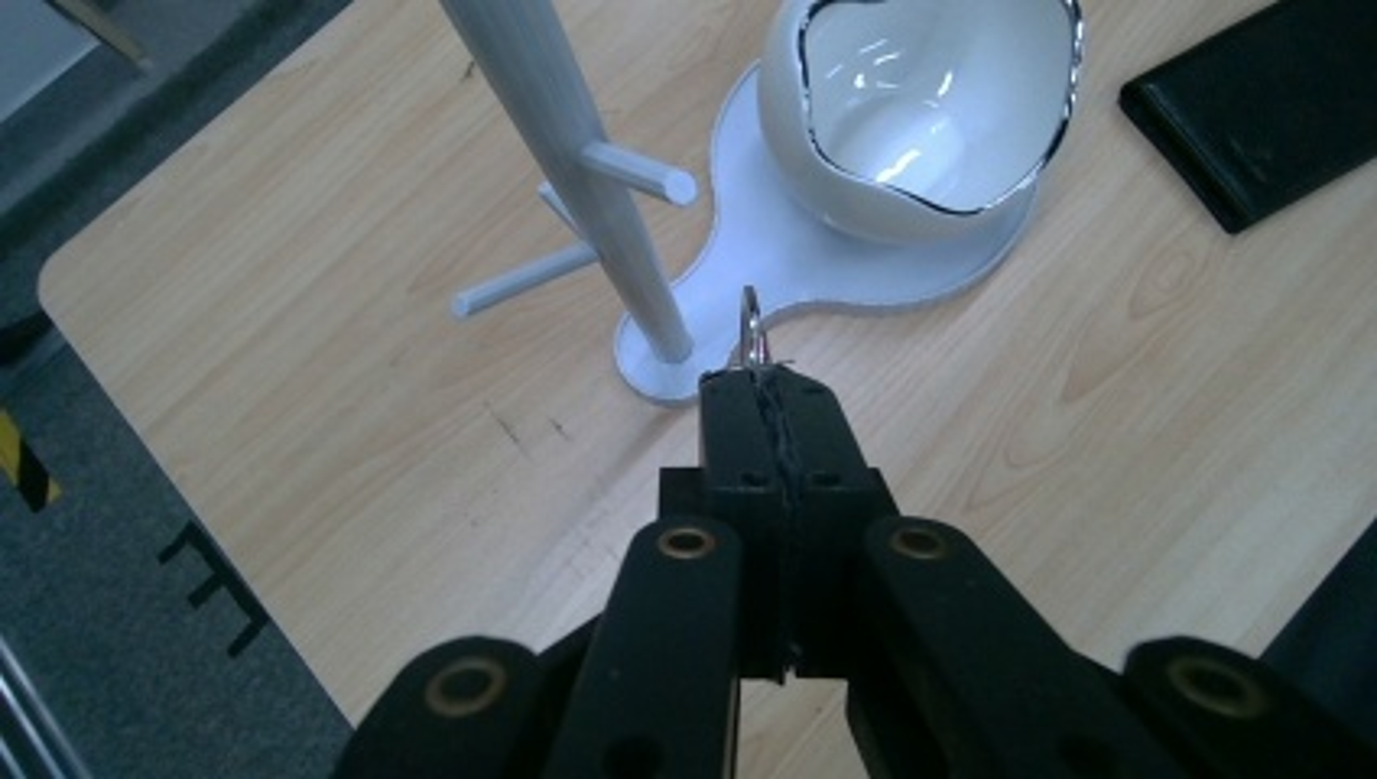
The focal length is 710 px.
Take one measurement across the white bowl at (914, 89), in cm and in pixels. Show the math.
Physical size ≈ 12.9 cm
Edges: (761, 121), (1066, 121)
Size in the image = 1066 - 761 = 305 px
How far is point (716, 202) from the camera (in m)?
0.365
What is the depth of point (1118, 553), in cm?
31.7
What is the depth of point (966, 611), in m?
0.061
